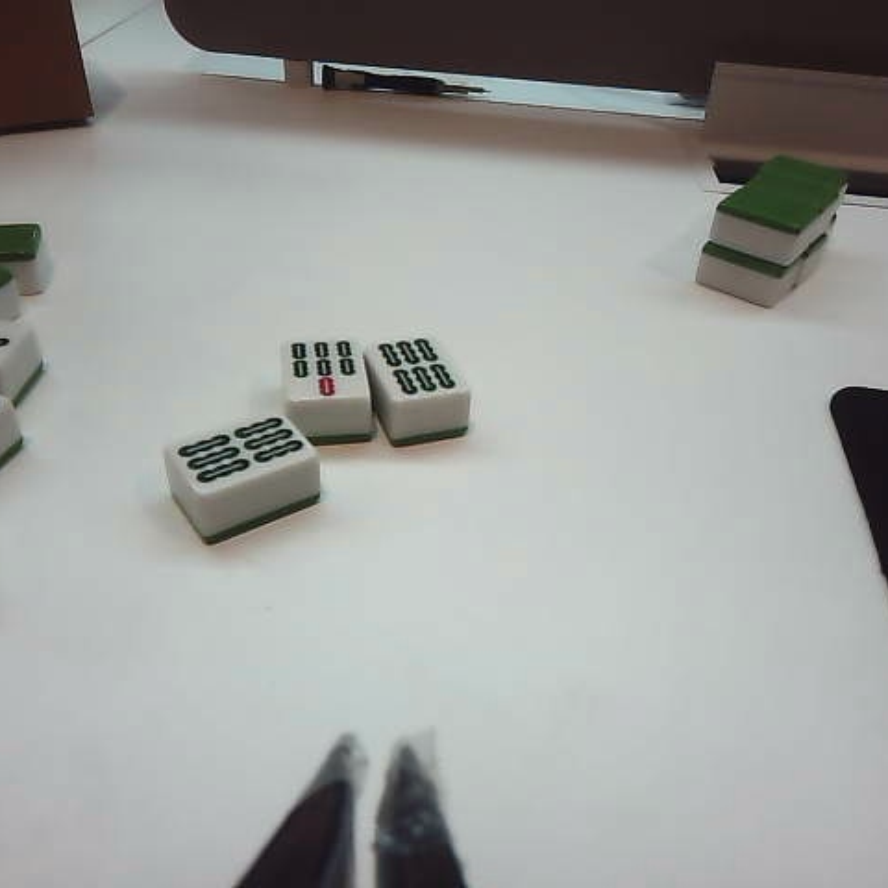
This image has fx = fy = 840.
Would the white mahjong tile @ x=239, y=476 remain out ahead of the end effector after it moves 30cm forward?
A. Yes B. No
B
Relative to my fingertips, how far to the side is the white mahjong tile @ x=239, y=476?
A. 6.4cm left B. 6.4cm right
A
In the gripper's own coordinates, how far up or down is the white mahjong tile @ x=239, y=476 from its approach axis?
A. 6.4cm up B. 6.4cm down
B
